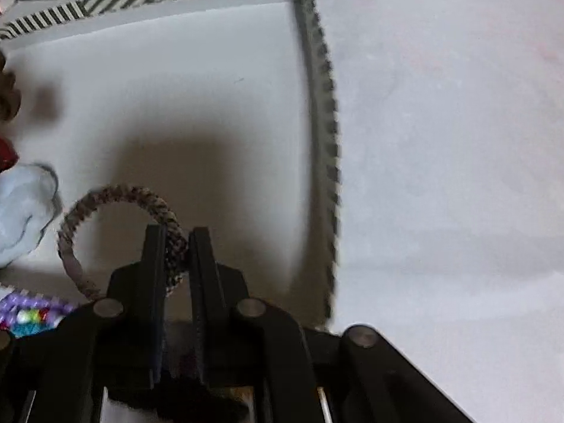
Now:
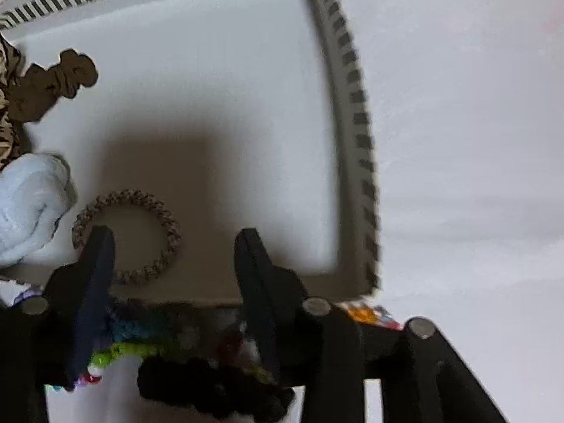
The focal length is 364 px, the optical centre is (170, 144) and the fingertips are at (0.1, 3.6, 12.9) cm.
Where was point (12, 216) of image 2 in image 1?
[1, 223]
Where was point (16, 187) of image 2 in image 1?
[6, 195]
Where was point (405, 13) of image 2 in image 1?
[394, 39]
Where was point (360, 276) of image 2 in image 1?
[319, 305]
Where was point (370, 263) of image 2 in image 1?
[327, 294]
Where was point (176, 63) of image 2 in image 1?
[165, 82]
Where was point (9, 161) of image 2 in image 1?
[2, 169]
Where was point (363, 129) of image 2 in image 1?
[333, 161]
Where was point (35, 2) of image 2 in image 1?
[35, 15]
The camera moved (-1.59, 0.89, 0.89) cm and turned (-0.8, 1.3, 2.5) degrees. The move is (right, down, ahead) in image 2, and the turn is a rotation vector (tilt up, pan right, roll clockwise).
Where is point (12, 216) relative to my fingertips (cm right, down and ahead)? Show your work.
Match in image 1: (1, 223)
Lens distortion: too large to triangulate
Depth by eye ≈ 19.8 cm
Right of the camera ≈ -9.3 cm
Down from the camera ≈ 4.3 cm
From the fingertips = (right, down, depth) - fingertips = (-9.3, 4.3, 19.8) - (0.1, 3.6, 12.9) = (-9.4, 0.7, 6.9) cm
Between the fingers? no
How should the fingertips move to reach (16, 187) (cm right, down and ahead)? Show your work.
Match in image 1: (6, 195)
Lens distortion: too large to triangulate
Depth by eye ≈ 20.0 cm
Right of the camera ≈ -9.1 cm
Down from the camera ≈ 2.6 cm
From the fingertips = (right, down, depth) - fingertips = (-9.1, 2.6, 20.0) - (0.1, 3.6, 12.9) = (-9.2, -1.0, 7.1) cm
Between the fingers? no
